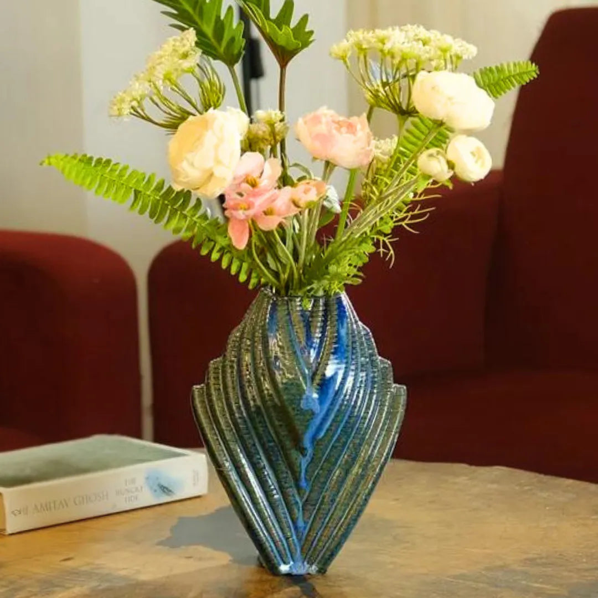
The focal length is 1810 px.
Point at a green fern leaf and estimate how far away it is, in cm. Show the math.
Pixel: (158, 207)
Edges: (51, 155), (261, 277)
Apparent span = sqrt((261 - 51)**2 + (277 - 155)**2) = 243 px
Actual span ~ 23.0 cm
Depth = focal length * actual span / apparent span = 1810 * 23.0 / 243 = 171.3 cm
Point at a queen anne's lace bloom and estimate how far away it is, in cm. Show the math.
Pixel: (406, 45)
Edges: (335, 44), (477, 50)
Apparent span = sqrt((477 - 335)**2 + (50 - 44)**2) = 142 px
Actual span ~ 13.2 cm
Depth = focal length * actual span / apparent span = 1810 * 13.2 / 142 = 168.3 cm
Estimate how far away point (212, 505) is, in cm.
197.3
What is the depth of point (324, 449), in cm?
172.1
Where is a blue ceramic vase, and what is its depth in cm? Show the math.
Pixel: (298, 427)
Edges: (296, 573), (300, 300)
Apparent span = sqrt((300 - 296)**2 + (573 - 300)**2) = 273 px
Actual span ~ 26.0 cm
Depth = focal length * actual span / apparent span = 1810 * 26.0 / 273 = 172.4 cm
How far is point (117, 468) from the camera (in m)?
1.942
